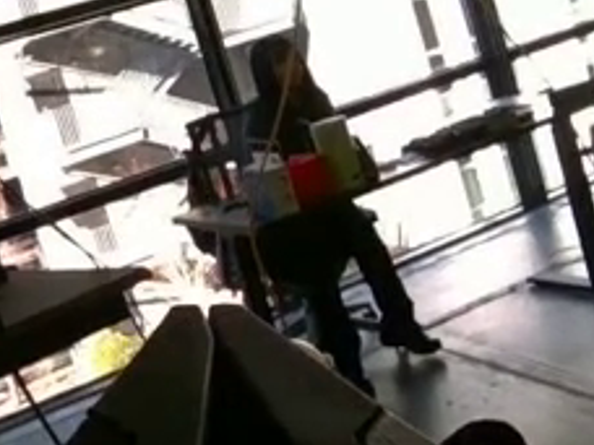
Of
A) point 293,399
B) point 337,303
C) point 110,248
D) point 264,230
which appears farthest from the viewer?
point 110,248

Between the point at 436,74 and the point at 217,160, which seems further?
the point at 436,74

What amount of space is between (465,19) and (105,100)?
207.0 centimetres

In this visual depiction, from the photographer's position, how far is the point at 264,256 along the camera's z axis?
2.752 m

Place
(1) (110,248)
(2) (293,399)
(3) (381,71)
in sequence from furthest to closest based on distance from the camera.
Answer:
(3) (381,71)
(1) (110,248)
(2) (293,399)

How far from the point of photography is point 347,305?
3.628 m

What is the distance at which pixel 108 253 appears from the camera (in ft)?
12.030

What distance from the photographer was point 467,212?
4.606 m

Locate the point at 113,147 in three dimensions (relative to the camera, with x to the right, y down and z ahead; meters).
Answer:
(-0.843, -0.347, 3.796)

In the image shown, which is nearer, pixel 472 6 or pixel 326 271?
pixel 326 271

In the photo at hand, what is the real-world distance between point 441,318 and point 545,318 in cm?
42.5

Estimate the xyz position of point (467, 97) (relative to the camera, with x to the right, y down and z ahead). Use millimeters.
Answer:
(890, -676, 4752)

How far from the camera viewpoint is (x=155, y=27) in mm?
3880

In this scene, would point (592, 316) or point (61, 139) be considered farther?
point (61, 139)

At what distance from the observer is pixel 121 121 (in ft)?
12.501

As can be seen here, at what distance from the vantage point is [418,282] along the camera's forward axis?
419.1 cm

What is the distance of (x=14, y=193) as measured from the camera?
3.588 metres

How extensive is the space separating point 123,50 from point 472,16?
1.993 meters

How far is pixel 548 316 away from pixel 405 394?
28.33 inches

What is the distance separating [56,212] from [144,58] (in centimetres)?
84.0

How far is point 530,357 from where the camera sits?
10.321 ft

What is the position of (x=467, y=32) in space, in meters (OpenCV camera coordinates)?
(0.893, -1.027, 4.743)

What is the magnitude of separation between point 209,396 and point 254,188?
8.298 feet
